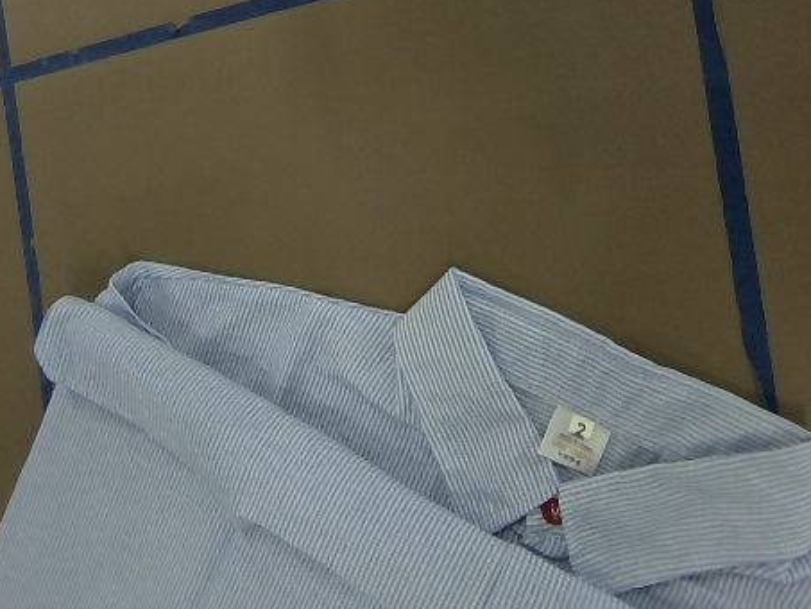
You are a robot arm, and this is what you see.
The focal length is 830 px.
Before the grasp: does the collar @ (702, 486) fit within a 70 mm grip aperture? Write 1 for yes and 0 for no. 0
